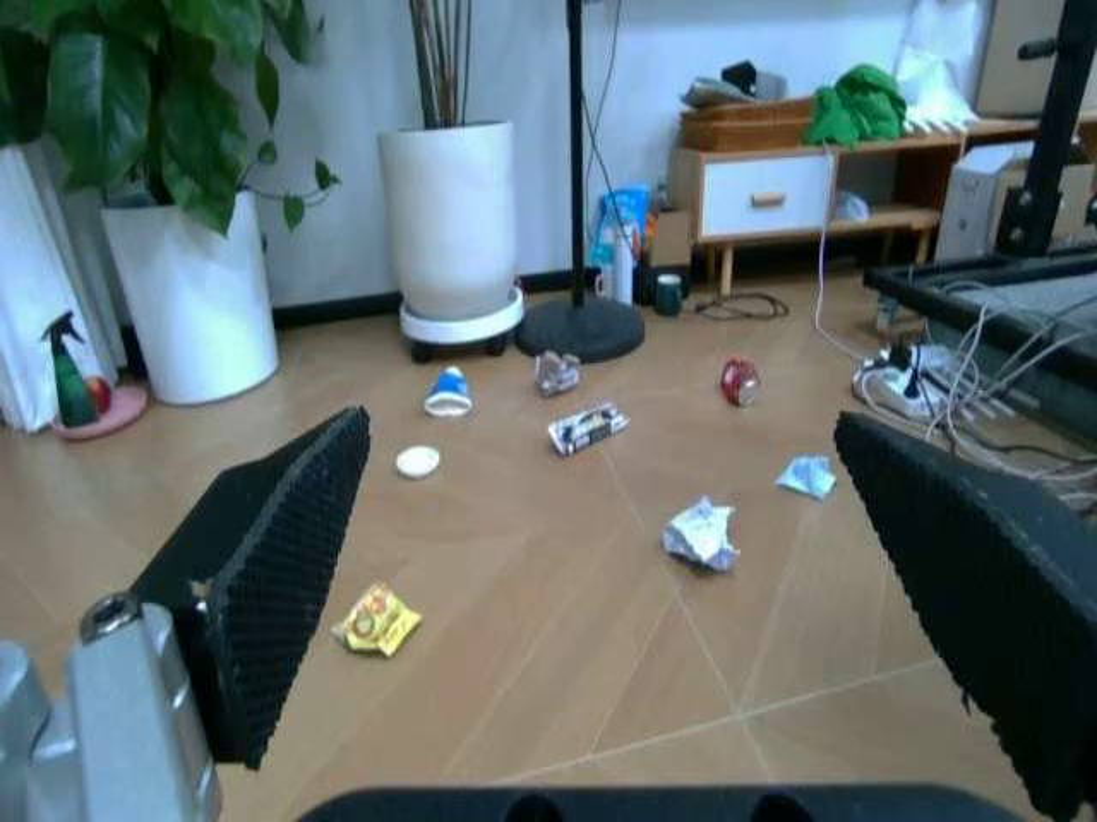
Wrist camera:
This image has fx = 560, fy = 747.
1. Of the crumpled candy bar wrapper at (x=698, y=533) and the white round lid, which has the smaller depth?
The crumpled candy bar wrapper
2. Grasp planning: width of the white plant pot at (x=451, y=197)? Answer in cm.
~36.6cm
